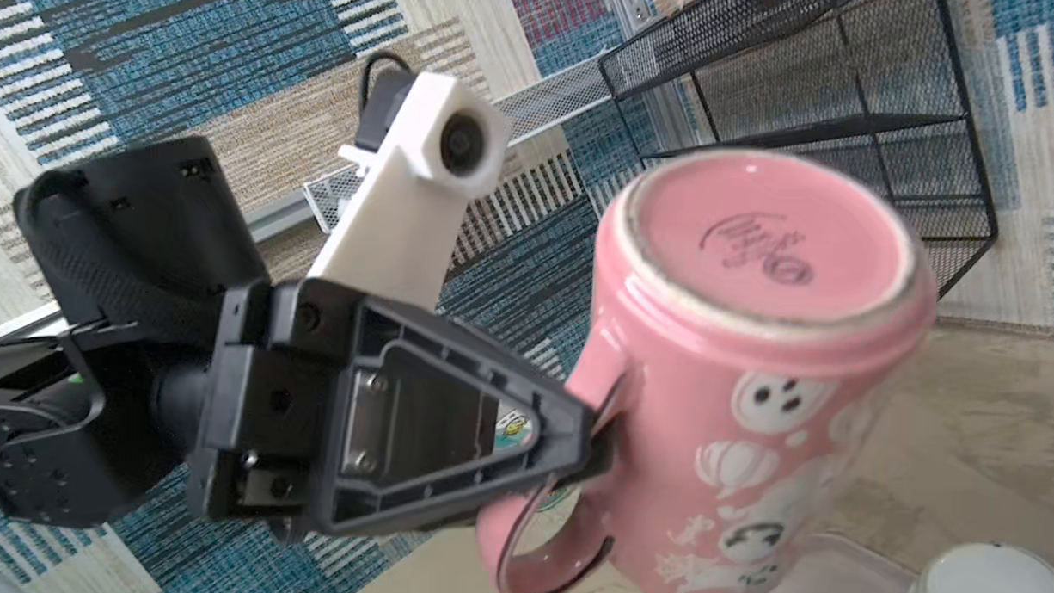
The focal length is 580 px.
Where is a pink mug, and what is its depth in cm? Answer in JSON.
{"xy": [766, 281], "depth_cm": 14.0}
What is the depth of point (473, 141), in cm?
20.5
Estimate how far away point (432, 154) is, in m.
0.195
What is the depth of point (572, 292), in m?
0.843
